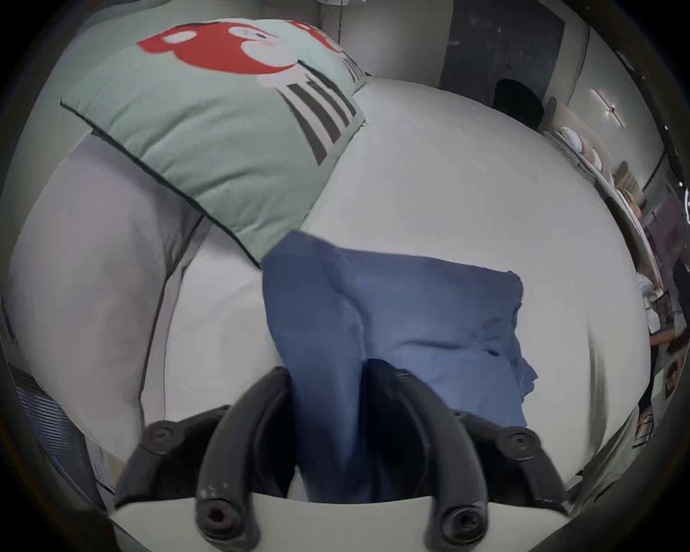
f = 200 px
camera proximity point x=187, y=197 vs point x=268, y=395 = Point x=268, y=395.
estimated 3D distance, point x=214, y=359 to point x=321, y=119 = 29.6 cm.
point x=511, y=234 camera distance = 23.6 cm.
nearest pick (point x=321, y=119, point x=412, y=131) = Point x=321, y=119.
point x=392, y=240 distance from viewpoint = 22.4 cm.
